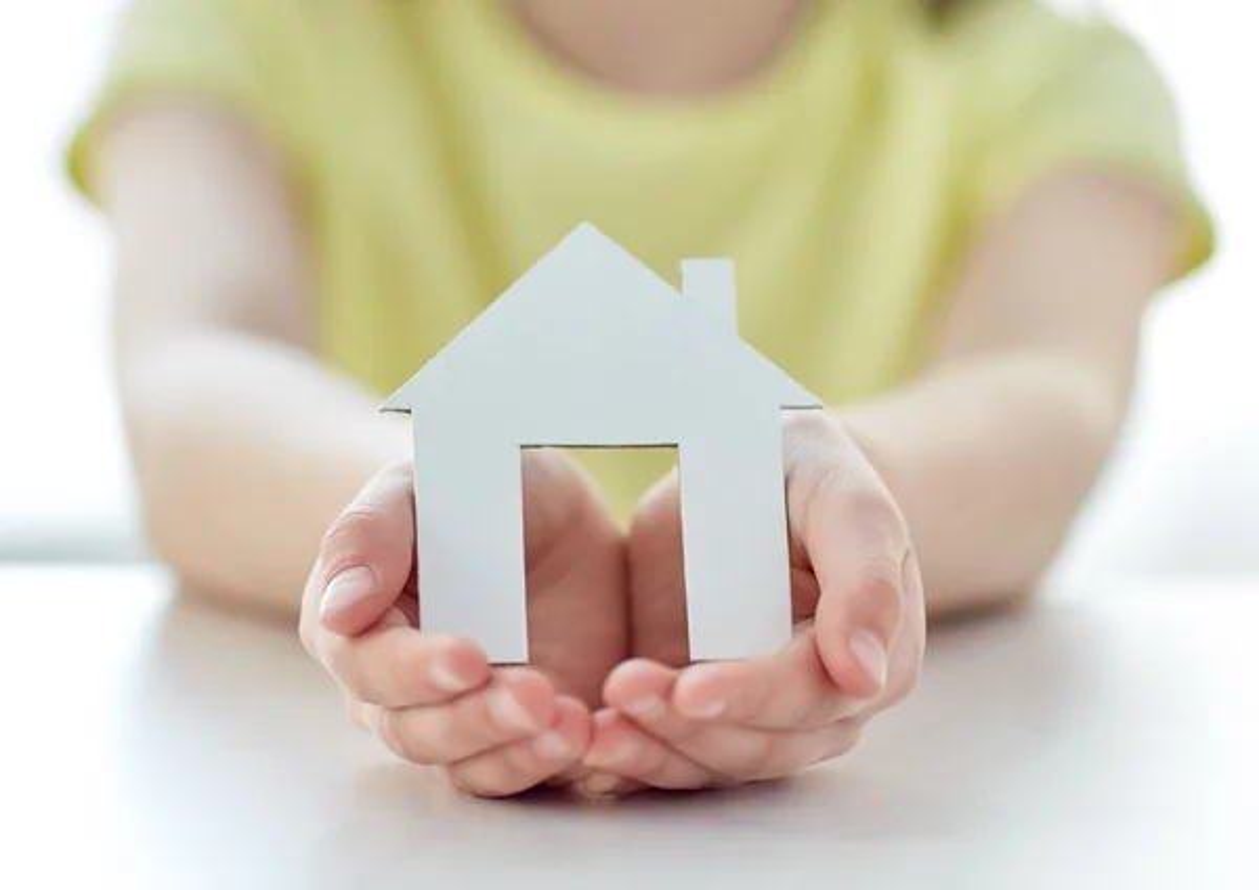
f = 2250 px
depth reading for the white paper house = 0.564m.
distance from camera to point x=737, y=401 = 0.567m.
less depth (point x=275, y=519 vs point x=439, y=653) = Point x=439, y=653.
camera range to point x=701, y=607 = 0.563m.
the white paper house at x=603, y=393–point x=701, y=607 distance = 0.059m.
